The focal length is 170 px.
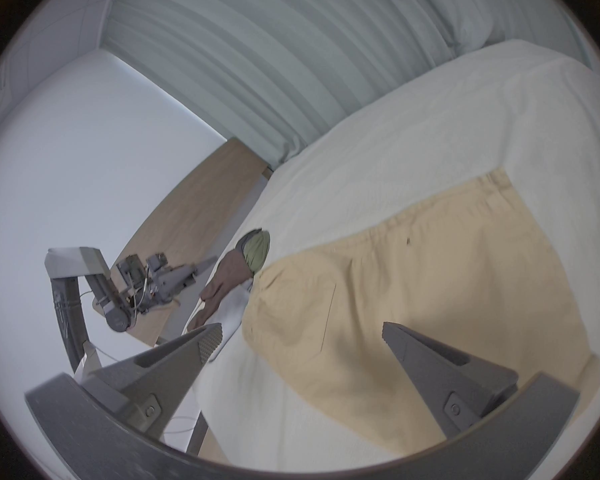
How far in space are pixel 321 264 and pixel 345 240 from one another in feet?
0.225

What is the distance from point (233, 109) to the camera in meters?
1.041

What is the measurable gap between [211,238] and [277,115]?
3.145 ft

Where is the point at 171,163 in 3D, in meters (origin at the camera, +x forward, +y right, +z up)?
(0.961, -0.882, 0.525)

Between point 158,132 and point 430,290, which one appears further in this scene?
point 158,132

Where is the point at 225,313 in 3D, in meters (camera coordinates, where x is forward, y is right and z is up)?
(0.433, -0.204, -0.202)

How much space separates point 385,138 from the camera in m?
0.427

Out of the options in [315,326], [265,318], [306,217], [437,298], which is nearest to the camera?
[437,298]

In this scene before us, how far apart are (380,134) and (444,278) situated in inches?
20.08

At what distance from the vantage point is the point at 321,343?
0.603ft

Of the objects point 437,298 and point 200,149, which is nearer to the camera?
point 437,298

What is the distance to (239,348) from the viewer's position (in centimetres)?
34.3

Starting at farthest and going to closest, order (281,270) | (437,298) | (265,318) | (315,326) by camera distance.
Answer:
(281,270) → (265,318) → (315,326) → (437,298)

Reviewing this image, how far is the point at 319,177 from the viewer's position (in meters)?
0.596

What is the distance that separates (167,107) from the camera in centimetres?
96.2

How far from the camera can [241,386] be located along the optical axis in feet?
0.859

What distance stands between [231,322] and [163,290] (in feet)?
0.691

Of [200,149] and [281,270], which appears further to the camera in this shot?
[200,149]

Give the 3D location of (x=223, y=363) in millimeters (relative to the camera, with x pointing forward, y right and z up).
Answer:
(345, -186, -298)

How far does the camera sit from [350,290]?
0.211 m

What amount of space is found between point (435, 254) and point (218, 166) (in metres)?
1.327

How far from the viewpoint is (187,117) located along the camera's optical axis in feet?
3.535

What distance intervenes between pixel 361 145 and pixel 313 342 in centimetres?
57.6
